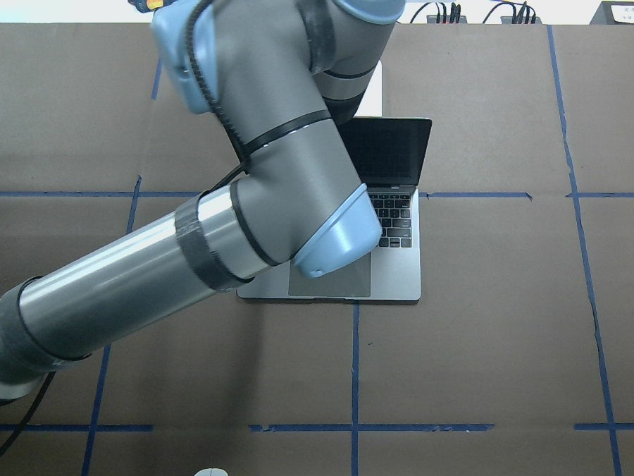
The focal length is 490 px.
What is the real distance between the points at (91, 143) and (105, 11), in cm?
47.2
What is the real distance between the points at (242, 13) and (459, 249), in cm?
60.3
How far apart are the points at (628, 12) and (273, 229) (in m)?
1.109
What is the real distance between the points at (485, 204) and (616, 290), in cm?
26.4
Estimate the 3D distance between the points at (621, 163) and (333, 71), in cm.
71.1
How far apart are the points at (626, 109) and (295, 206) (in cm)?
86.7
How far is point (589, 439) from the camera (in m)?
0.757
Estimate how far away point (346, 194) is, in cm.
36.1
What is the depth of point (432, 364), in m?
0.792
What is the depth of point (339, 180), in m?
0.360
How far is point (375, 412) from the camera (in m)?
0.762
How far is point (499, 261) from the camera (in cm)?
85.6
